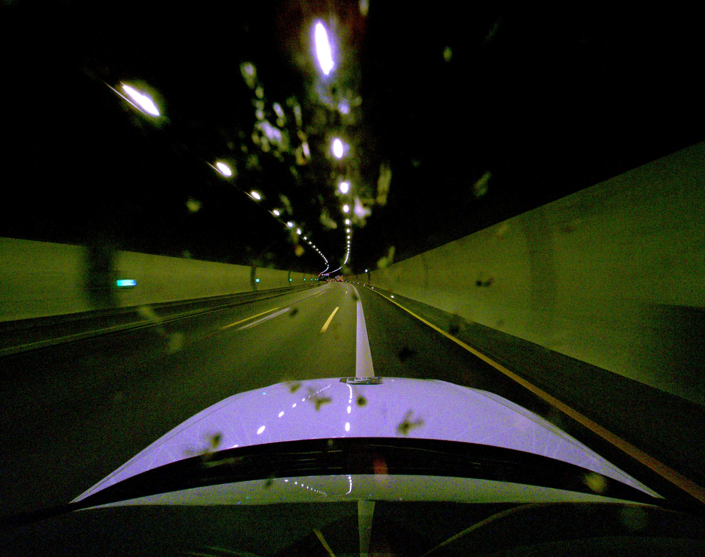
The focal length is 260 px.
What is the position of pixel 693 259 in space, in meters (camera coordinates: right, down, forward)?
(4.16, -0.21, 3.26)

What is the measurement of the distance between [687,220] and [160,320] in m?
13.1

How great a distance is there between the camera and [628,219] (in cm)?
397

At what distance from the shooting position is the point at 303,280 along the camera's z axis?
70.4 metres

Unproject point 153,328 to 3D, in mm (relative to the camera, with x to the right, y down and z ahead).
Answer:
(-6726, 1683, 8705)

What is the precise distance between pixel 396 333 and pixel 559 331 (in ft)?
11.7

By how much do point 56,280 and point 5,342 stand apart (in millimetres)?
7969

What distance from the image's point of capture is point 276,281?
141ft

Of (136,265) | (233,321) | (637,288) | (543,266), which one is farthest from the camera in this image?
(136,265)

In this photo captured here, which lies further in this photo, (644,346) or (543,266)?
(543,266)

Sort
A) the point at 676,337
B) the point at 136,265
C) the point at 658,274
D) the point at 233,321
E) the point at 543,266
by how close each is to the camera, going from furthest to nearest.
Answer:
1. the point at 136,265
2. the point at 233,321
3. the point at 543,266
4. the point at 658,274
5. the point at 676,337

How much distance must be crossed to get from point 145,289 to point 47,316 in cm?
526

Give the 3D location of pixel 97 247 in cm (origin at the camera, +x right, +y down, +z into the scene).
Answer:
(-1252, -139, 1270)

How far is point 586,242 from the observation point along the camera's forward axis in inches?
188

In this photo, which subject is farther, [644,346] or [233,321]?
[233,321]

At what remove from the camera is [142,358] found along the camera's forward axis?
531 cm

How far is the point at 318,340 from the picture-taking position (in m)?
6.63

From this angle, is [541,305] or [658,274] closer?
[658,274]

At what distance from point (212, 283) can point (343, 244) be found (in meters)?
27.7

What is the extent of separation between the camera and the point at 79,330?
22.4 ft

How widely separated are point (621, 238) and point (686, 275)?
0.97 metres

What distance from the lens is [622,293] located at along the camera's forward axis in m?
4.18

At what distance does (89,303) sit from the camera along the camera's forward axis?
12.3 metres
